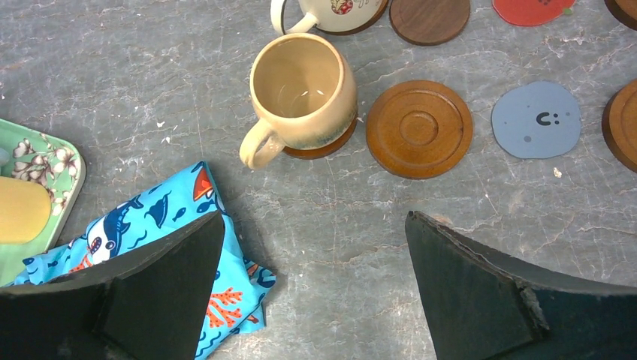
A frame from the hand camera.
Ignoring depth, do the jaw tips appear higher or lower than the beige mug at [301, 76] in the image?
In the image, the jaw tips appear lower than the beige mug at [301, 76].
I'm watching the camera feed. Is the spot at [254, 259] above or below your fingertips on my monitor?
The spot at [254, 259] appears below the fingertips in the image.
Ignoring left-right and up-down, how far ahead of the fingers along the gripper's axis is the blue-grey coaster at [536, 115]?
Looks like 0.180 metres.
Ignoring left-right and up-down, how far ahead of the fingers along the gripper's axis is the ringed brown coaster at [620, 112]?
Looks like 0.167 metres.
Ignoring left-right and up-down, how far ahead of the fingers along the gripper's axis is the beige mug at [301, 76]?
Looks like 0.214 metres.
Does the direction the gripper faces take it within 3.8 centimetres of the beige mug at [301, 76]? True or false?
False.
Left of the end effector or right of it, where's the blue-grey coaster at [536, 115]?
I'd say right.
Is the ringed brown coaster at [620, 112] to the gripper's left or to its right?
Pretty sure it's right.
